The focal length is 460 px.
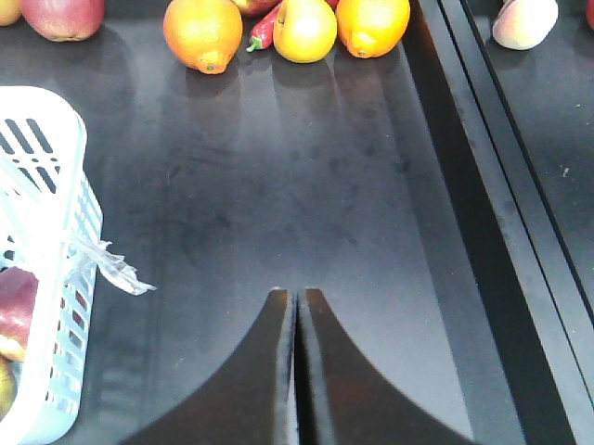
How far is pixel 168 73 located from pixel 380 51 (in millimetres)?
270

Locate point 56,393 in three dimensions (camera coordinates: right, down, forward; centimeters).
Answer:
(-17.4, 13.5, 33.2)

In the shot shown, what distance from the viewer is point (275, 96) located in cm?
57.7

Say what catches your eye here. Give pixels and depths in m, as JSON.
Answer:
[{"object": "basket", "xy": [70, 241], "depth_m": 0.308}]

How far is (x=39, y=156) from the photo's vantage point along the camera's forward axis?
41.5 cm

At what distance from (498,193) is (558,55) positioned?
31.0cm

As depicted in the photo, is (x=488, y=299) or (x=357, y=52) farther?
(x=357, y=52)

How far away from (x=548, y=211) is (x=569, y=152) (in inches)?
5.29

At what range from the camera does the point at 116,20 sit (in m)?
0.63

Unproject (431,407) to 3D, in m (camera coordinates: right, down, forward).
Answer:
(0.115, 0.178, 0.409)

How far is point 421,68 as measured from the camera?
0.58 m

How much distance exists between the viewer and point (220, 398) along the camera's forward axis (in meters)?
0.07

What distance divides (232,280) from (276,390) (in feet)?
1.28

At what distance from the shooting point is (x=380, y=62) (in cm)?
61.7

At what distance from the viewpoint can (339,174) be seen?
0.53 metres

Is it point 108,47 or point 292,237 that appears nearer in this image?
point 292,237

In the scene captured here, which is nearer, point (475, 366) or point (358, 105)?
point (475, 366)

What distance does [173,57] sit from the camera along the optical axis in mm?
598
